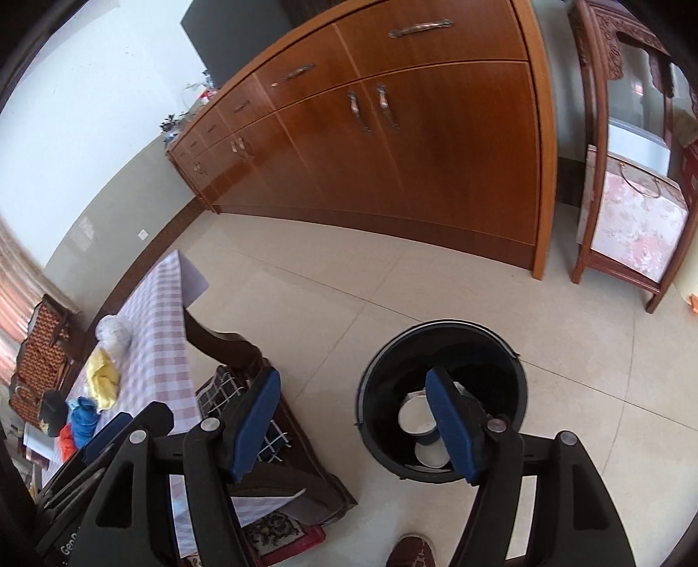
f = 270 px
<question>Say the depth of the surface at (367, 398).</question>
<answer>That's 0.377 meters.</answer>
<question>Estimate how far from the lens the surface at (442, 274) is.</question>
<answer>About 0.757 meters.</answer>
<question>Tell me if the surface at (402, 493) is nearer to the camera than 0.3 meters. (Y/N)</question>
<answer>N</answer>
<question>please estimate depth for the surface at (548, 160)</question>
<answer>Roughly 0.365 meters from the viewpoint.</answer>
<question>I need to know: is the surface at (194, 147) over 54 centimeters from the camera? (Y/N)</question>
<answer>Y</answer>
